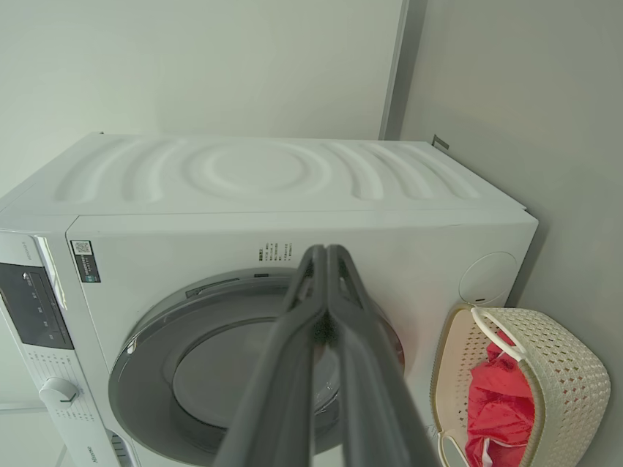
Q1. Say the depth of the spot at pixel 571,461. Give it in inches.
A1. 18.6

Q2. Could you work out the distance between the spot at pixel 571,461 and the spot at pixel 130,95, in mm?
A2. 1252

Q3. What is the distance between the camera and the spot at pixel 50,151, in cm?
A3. 104.5

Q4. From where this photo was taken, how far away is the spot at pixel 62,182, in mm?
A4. 608

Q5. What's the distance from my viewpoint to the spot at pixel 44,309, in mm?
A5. 510

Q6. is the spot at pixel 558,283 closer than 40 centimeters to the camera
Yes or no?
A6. no

